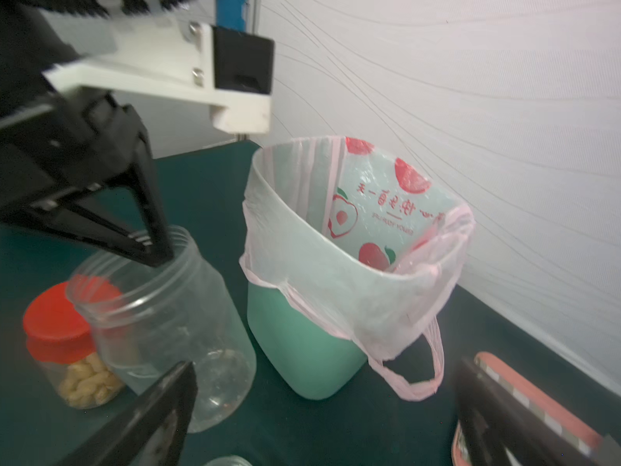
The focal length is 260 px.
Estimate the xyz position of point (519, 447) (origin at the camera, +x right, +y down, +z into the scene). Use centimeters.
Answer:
(5.2, 5.0, 6.4)

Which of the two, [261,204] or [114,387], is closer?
[261,204]

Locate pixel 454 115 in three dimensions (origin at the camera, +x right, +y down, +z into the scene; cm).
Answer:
(28.9, -21.9, 50.7)

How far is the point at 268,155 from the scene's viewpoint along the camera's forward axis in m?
0.290

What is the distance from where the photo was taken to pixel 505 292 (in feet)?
1.864

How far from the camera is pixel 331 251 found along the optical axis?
195 mm

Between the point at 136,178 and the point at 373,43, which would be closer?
the point at 136,178

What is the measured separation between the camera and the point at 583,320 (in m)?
0.495

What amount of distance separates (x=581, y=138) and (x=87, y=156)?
2.040ft

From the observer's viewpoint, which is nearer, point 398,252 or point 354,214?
point 398,252

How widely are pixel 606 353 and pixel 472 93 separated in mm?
542

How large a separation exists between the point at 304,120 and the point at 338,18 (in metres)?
0.234

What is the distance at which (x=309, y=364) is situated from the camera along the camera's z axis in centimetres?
32.1

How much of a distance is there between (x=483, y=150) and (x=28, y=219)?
0.618 meters

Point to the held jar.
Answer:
(169, 322)

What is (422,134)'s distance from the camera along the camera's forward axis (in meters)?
0.558

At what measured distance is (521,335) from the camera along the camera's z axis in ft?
1.812

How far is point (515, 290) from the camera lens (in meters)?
0.554
